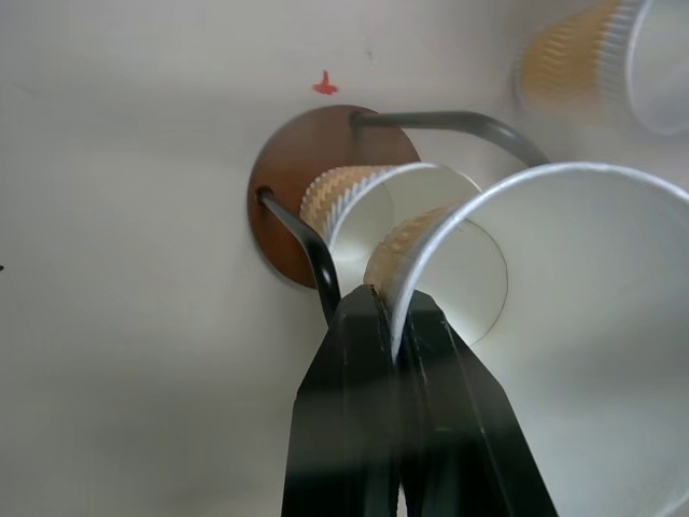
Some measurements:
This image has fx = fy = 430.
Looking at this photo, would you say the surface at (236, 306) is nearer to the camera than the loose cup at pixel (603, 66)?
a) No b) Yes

a) No

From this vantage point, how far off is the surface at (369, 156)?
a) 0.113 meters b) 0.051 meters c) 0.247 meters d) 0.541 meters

c) 0.247 meters

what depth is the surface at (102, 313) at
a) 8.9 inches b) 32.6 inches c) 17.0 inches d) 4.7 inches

a) 8.9 inches

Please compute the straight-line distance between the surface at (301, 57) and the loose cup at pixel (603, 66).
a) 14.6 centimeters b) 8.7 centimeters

a) 14.6 centimeters

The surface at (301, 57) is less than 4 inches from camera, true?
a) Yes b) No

b) No

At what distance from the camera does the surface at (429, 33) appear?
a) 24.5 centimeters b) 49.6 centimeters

a) 24.5 centimeters

